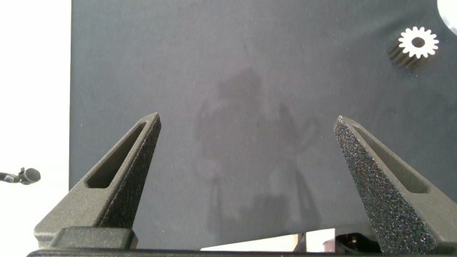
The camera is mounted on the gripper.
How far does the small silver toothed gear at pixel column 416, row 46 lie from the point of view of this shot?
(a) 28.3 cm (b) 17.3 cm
(a)
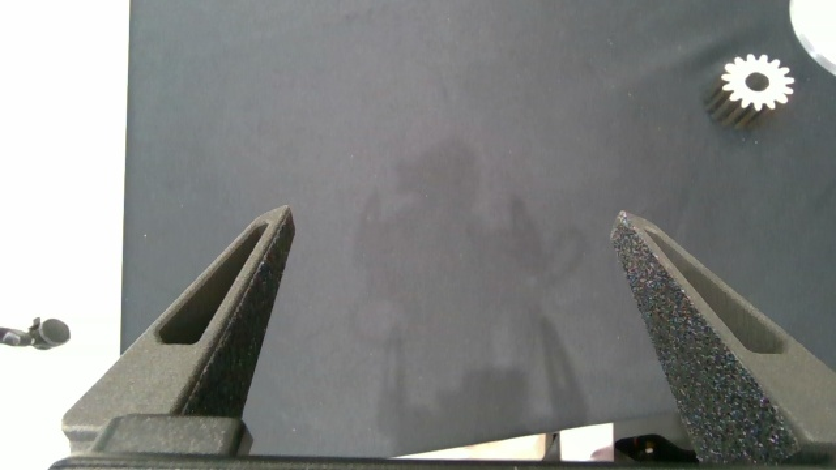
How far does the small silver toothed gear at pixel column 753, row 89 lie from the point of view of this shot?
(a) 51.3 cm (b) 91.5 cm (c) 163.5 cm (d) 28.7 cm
(d)
